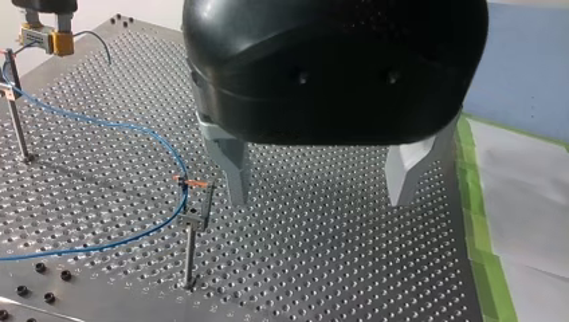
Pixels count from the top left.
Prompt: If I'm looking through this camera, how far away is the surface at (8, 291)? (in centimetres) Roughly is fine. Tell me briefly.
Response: The depth of the surface at (8, 291) is 43 cm.

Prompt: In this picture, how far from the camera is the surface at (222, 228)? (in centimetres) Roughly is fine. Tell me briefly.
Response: The surface at (222, 228) lies at roughly 56 cm from the camera.

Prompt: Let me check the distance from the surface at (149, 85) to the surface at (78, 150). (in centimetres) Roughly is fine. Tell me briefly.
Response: The surface at (78, 150) lies at a distance from the surface at (149, 85) of about 22 cm.

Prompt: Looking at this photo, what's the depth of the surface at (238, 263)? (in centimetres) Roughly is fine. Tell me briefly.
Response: Along the camera's viewing axis, the surface at (238, 263) is 52 cm out.

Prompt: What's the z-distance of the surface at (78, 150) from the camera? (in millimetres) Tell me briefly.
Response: The z-distance from the camera to the surface at (78, 150) is 610 mm.

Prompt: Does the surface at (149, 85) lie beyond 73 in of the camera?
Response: nope

